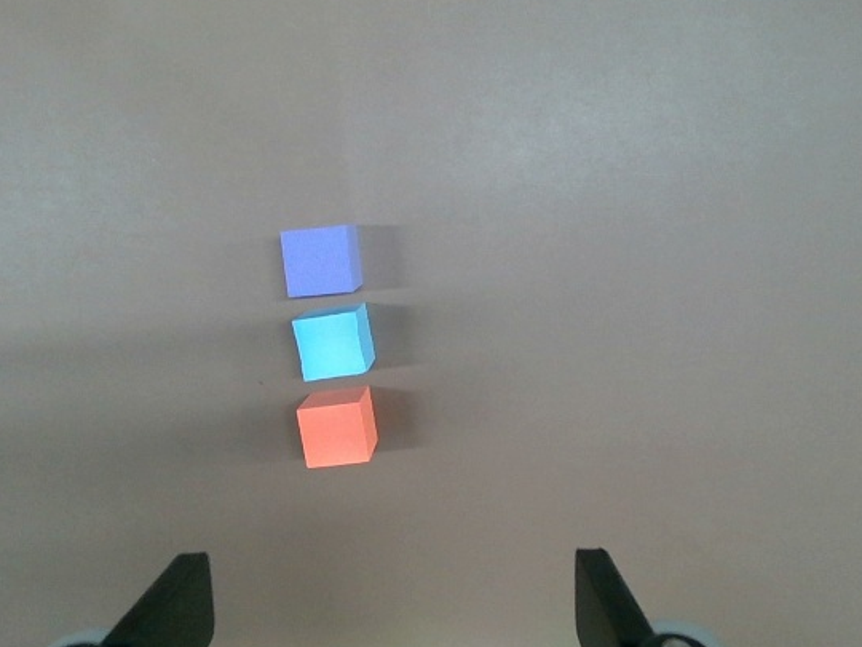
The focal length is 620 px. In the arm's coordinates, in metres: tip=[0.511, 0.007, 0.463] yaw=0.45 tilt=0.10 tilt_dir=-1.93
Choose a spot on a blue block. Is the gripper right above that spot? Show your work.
Blue block: pixel (332, 334)
Where the gripper would land: (453, 309)
Gap right in the image ≈ -0.110 m
Gap up in the image ≈ -0.014 m
Image right, in the arm's axes = (cos(yaw), sin(yaw)) = (cos(0.45), sin(0.45)) = (0.900, 0.435)
Image up, in the arm's axes = (-sin(yaw), cos(yaw)) = (-0.435, 0.900)
Move = gap right × image right + gap up × image up = -0.110 × (0.900, 0.435) + (-0.014) × (-0.435, 0.900) = (-0.093, -0.060) m
New position = tip + move = (0.511, 0.007) + (-0.093, -0.060) = (0.418, -0.053) m
Distance to move = √((-0.093)² + (-0.060)²) = 0.111 m
Lined up (within 0.02 m)? 0.111 ≥ 0.02, so no
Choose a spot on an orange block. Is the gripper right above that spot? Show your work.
Orange block: pixel (337, 417)
Where the gripper would land: (453, 309)
Gap right in the image ≈ -0.110 m
Gap up in the image ≈ -0.096 m
Image right, in the arm's axes = (cos(yaw), sin(yaw)) = (cos(0.45), sin(0.45)) = (0.900, 0.435)
Image up, in the arm's axes = (-sin(yaw), cos(yaw)) = (-0.435, 0.900)
Move = gap right × image right + gap up × image up = -0.110 × (0.900, 0.435) + (-0.096) × (-0.435, 0.900) = (-0.057, -0.134) m
New position = tip + move = (0.511, 0.007) + (-0.057, -0.134) = (0.454, -0.127) m
Distance to move = √((-0.057)² + (-0.134)²) = 0.146 m
Lined up (within 0.02 m)? 0.146 ≥ 0.02, so no
